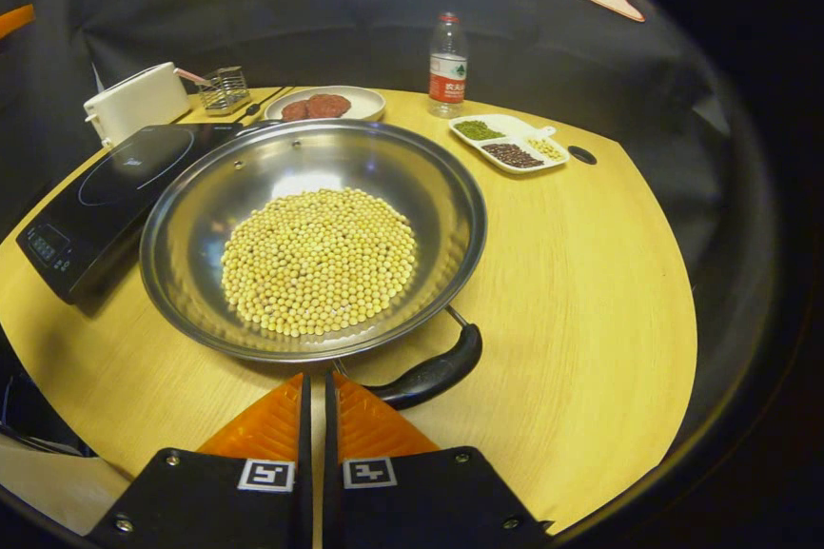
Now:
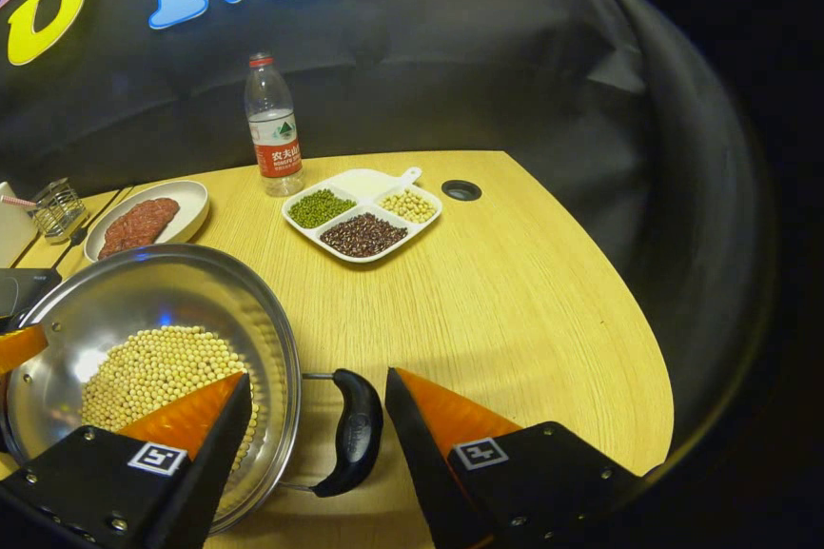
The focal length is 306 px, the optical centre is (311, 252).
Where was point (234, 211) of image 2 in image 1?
[401, 118]
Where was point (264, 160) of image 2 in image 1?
[437, 86]
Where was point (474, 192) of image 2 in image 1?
[591, 160]
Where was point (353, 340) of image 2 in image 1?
[503, 217]
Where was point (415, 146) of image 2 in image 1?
[550, 115]
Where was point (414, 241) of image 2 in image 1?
[548, 171]
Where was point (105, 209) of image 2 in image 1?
[272, 97]
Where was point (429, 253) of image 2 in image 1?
[557, 183]
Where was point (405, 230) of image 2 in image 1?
[542, 162]
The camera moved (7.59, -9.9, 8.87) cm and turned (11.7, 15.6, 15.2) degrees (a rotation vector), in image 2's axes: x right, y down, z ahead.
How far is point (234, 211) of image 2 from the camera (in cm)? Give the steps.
In image 1: (401, 118)
Lens distortion: too large to triangulate
Depth by eye ≈ 41.8 cm
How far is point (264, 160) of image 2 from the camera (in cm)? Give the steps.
In image 1: (437, 86)
Lens distortion: too large to triangulate
Depth by eye ≈ 38.9 cm
